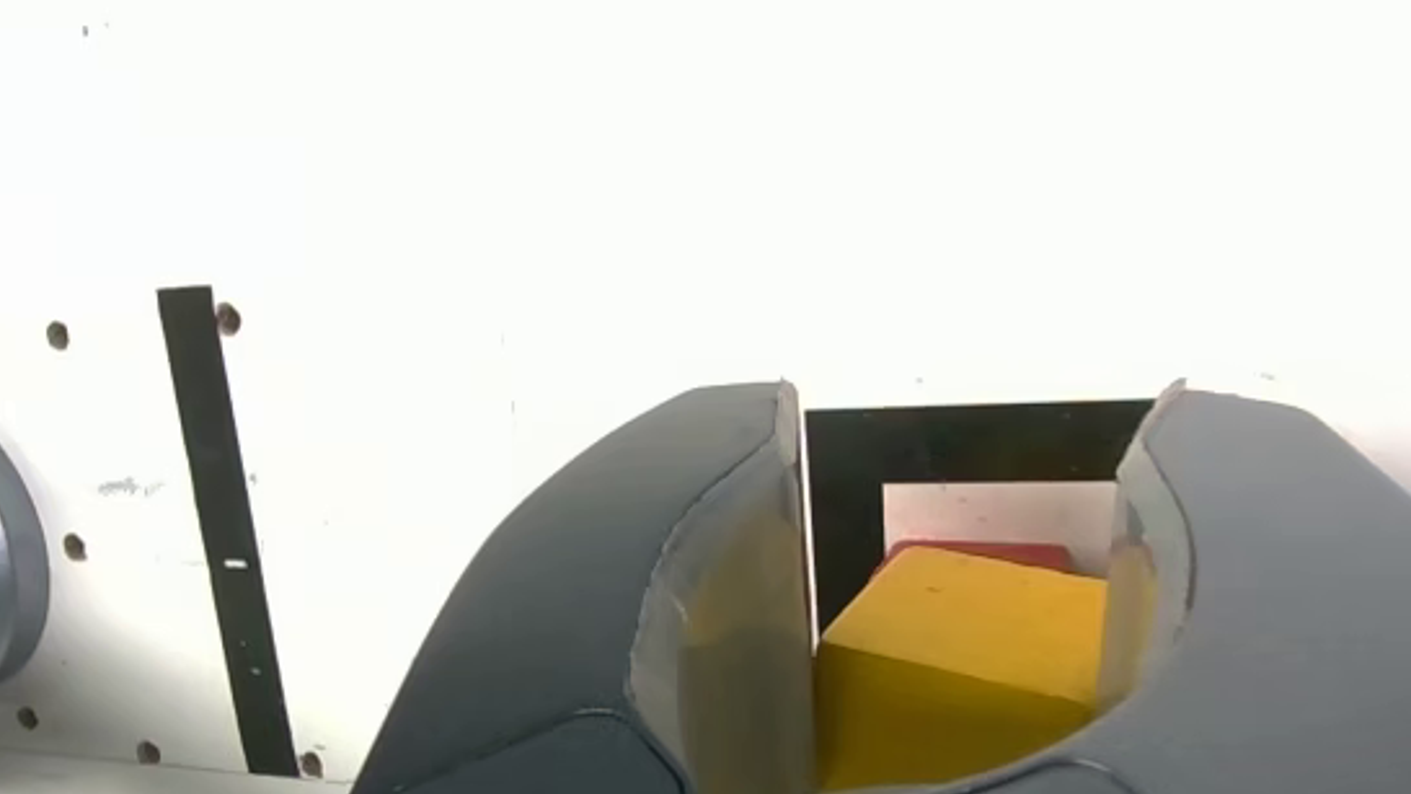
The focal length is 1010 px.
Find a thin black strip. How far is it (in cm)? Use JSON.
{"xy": [184, 309], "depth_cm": 28.7}
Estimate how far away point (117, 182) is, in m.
0.284
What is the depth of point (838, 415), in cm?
24.1
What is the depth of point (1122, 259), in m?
0.217
